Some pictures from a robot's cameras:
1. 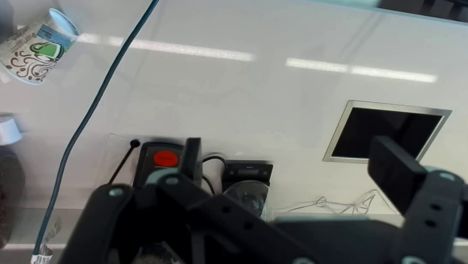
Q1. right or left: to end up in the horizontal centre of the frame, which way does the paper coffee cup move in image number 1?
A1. Right.

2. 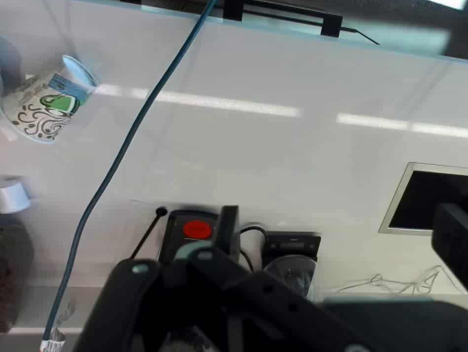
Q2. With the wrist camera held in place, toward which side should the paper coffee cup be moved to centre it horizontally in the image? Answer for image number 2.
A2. Right.

